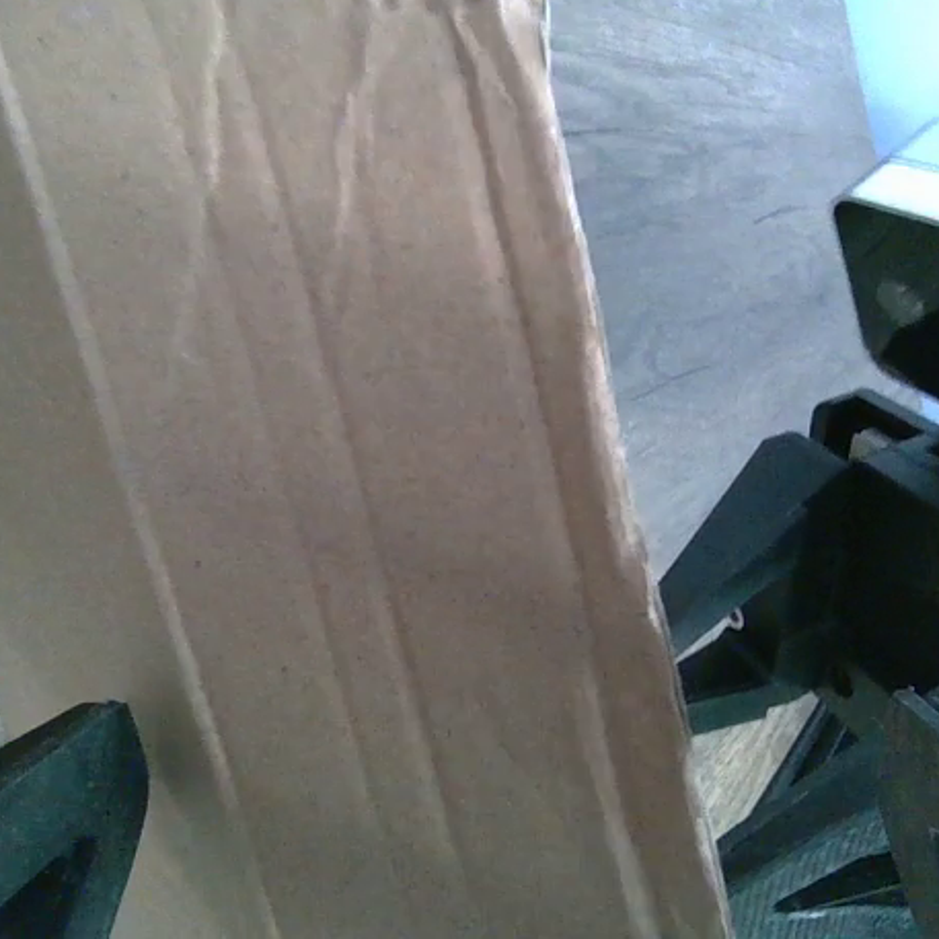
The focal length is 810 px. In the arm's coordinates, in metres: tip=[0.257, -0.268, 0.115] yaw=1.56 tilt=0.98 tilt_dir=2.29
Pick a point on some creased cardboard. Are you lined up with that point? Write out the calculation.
Creased cardboard: at (212, 239)
Going straight down, the gripper lands at: (126, 678)
Offset right in the image ≈ -0.040 m, after correcting for the viewing angle (in raw pixels, the point is right of the landing spot)
Offset up in the image ≈ 0.051 m
Image right, in the arm's axes = (cos(yaw), sin(yaw)) = (cos(1.56), sin(1.56)) = (0.011, 1.000)
Image up, in the arm's axes = (-sin(yaw), cos(yaw)) = (-1.000, 0.011)
Move = offset right × image right + offset up × image up = -0.040 × (0.011, 1.000) + 0.051 × (-1.000, 0.011) = (-0.051, -0.039) m
New position = tip + move = (0.257, -0.268) + (-0.051, -0.039) = (0.206, -0.307) m
Length of the move = √((-0.051)² + (-0.039)²) = 0.064 m
Lined up (within 0.02 m)? 0.064 ≥ 0.02, so no
